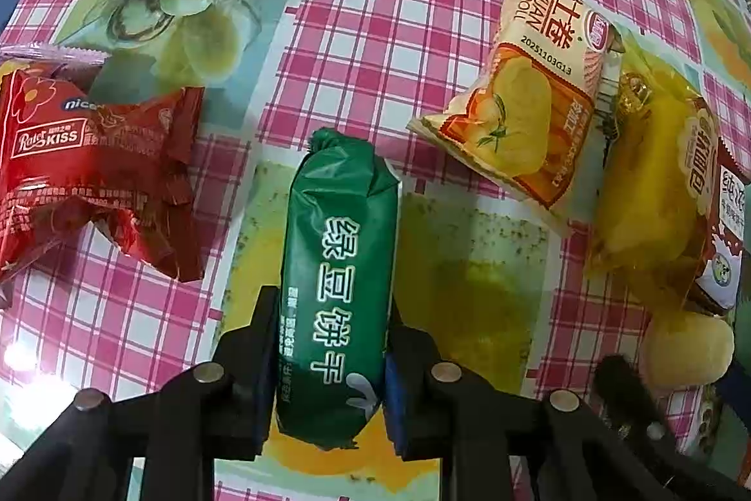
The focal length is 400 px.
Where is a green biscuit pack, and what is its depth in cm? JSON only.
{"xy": [343, 198], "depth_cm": 8.6}
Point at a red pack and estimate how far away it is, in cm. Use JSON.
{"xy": [71, 160], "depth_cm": 8.9}
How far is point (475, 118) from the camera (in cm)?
11.6
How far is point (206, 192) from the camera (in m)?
0.136
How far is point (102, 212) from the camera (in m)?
0.101
